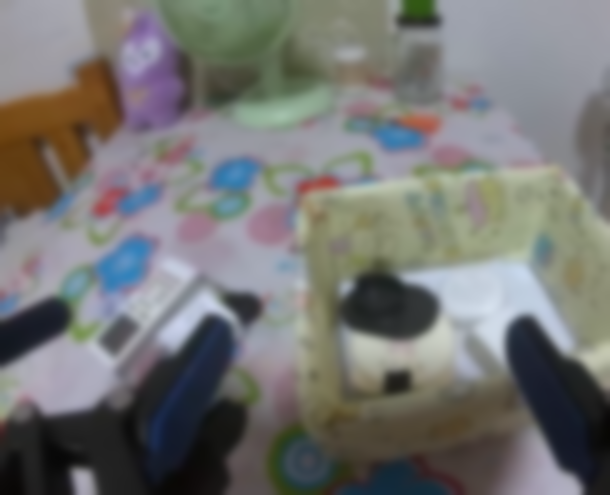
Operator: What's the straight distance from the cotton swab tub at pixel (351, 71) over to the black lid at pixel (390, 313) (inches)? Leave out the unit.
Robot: 18.4
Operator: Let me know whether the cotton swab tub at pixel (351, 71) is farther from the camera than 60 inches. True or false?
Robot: false
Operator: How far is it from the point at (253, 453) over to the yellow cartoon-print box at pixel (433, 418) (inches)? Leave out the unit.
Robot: 5.6
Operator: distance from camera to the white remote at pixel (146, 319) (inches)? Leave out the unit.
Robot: 11.9
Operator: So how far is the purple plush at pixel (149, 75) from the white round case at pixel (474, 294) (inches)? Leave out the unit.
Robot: 24.0
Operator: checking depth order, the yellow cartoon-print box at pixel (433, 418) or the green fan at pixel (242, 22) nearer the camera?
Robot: yellow cartoon-print box
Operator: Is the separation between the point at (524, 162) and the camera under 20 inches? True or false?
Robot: true
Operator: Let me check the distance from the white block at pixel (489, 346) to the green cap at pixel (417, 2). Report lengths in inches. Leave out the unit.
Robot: 18.5
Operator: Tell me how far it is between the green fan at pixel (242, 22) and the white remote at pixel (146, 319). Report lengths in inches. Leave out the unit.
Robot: 14.1
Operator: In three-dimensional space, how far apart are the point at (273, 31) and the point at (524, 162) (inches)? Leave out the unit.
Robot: 14.2
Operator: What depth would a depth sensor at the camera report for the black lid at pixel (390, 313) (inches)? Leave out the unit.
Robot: 10.2
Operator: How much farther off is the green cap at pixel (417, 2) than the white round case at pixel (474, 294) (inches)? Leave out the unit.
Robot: 7.4
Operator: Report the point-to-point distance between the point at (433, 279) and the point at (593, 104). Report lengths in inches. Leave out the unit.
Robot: 28.1
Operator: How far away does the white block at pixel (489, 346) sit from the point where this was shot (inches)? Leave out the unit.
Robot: 8.5
